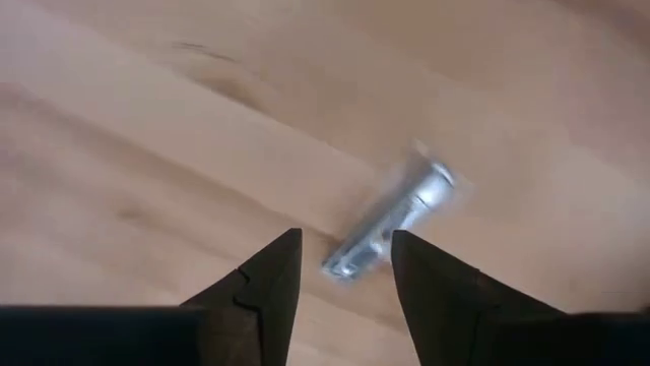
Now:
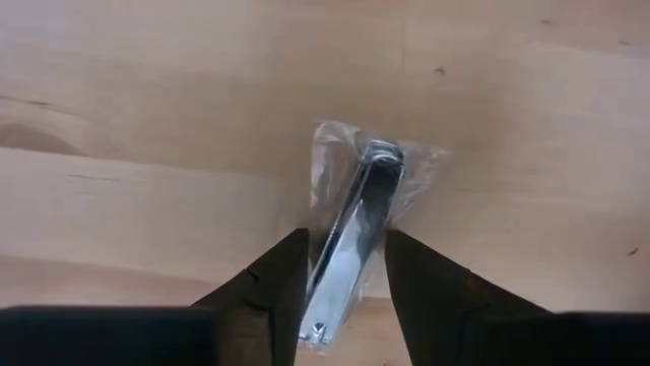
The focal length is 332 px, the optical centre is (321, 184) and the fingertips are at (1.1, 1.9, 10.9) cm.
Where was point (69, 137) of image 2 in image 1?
[264, 99]
